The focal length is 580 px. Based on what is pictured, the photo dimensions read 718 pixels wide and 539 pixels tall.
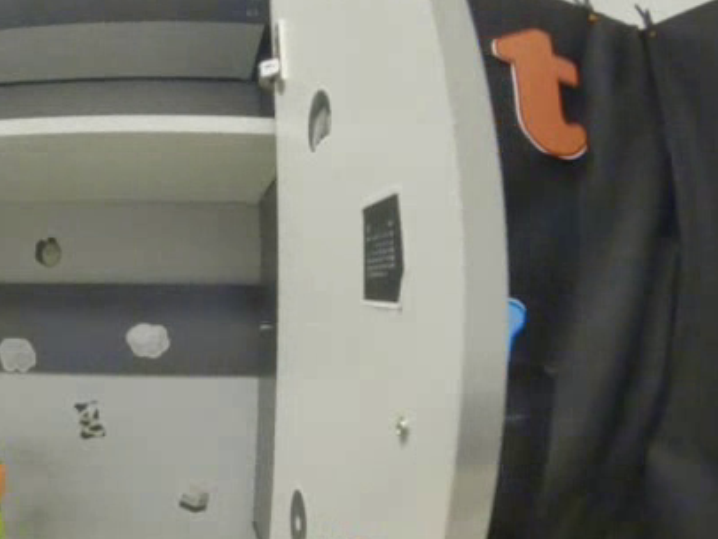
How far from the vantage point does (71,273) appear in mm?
617

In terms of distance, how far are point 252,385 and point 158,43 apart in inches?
18.40

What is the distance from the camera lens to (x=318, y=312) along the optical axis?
0.294 metres

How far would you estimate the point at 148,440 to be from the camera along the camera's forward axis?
624 mm

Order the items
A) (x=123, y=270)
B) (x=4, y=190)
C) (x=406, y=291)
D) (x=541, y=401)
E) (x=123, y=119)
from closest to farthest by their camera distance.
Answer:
(x=406, y=291) → (x=123, y=119) → (x=4, y=190) → (x=123, y=270) → (x=541, y=401)

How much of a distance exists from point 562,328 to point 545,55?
1.782 ft

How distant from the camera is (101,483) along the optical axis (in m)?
0.598

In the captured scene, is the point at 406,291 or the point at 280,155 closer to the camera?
the point at 406,291

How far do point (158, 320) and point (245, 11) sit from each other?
412 mm

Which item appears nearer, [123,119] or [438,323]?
[438,323]

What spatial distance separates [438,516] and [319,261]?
17.4 centimetres

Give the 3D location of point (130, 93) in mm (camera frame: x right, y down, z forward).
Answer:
(-270, -258, 638)

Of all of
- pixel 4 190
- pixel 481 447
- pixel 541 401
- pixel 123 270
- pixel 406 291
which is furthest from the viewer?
pixel 541 401

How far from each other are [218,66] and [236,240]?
0.795 ft

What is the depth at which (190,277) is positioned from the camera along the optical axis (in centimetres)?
66.1

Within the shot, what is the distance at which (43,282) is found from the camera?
605 millimetres

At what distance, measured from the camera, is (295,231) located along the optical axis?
1.176ft

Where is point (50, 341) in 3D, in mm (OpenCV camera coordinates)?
(-367, 95, 600)

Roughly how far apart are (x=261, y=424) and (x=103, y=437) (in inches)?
7.90

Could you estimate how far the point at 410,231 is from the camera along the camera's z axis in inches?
7.25

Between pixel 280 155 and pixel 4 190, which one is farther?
pixel 4 190

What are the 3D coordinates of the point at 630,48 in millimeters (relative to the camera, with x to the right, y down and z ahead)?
(613, -527, 1031)

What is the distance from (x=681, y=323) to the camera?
0.956 meters
